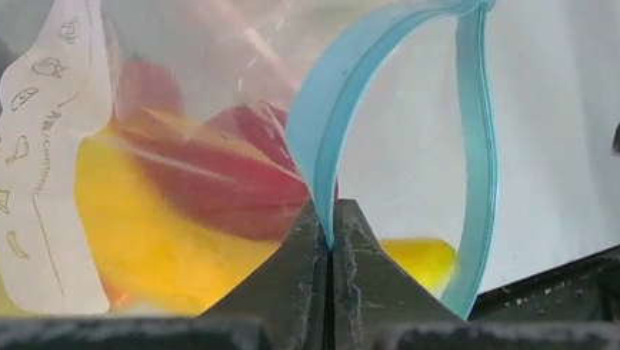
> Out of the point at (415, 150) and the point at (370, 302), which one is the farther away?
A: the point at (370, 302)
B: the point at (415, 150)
B: the point at (415, 150)
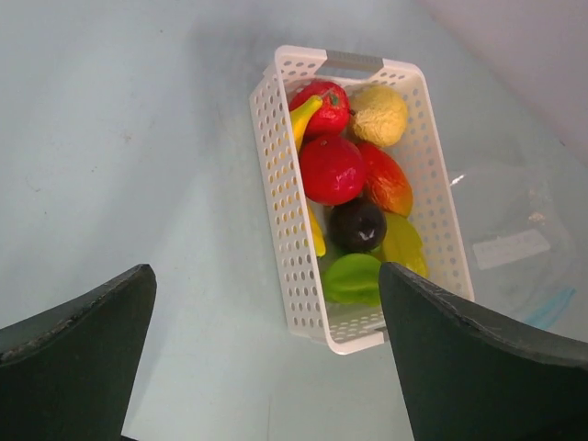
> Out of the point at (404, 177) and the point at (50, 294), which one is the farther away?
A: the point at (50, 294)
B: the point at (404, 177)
B: the point at (404, 177)
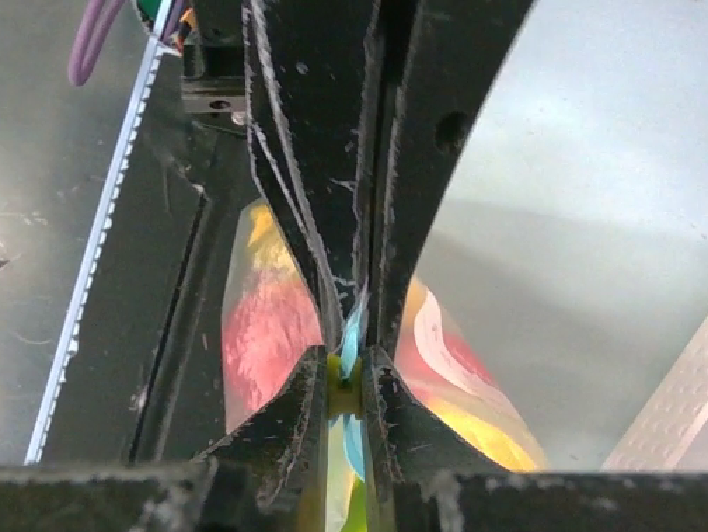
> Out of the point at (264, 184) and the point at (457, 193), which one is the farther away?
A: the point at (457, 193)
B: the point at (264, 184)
A: the point at (457, 193)
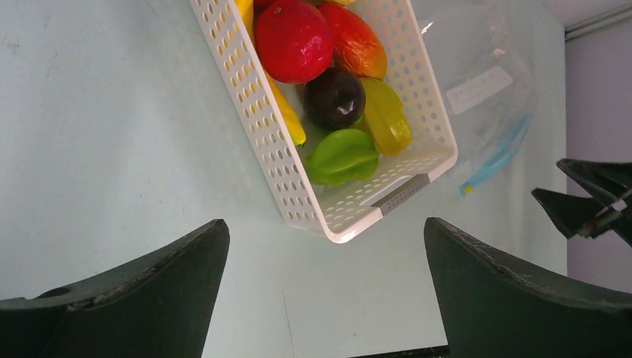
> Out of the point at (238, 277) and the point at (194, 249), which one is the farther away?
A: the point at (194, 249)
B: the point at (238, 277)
B: the point at (238, 277)
